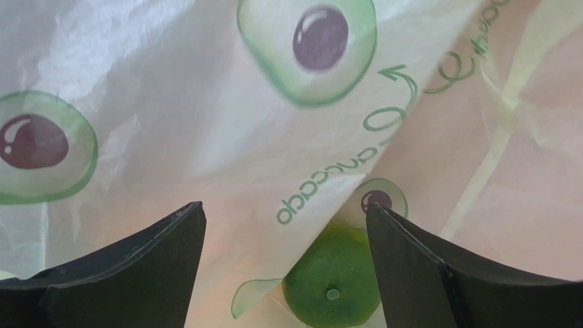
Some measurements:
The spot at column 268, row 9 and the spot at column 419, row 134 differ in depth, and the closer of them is the spot at column 268, row 9.
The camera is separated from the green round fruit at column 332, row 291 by 18 cm.
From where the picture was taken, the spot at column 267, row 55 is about 17 cm away.
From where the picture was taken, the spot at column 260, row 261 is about 18 cm away.
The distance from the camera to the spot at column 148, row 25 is 17 cm.
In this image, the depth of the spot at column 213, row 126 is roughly 17 cm.
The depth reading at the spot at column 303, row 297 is 18 cm.
